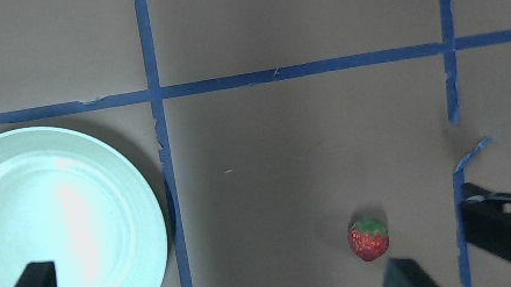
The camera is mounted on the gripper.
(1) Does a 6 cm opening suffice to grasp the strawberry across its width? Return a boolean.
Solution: true
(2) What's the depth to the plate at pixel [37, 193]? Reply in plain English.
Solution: Estimated at 45.7 cm.
